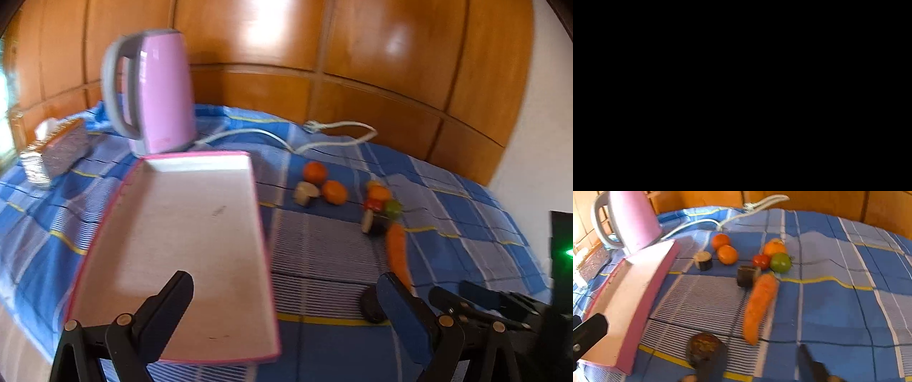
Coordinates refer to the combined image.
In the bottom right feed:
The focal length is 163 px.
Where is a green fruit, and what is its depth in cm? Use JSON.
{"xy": [780, 262], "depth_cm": 24.8}
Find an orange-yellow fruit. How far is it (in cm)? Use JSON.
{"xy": [775, 248], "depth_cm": 26.7}
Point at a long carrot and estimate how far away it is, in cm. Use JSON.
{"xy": [759, 306], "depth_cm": 19.4}
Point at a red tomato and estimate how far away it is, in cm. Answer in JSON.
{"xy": [761, 260], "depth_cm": 26.0}
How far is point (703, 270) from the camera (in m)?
0.278
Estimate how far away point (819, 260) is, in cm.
27.4
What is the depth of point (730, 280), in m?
0.256
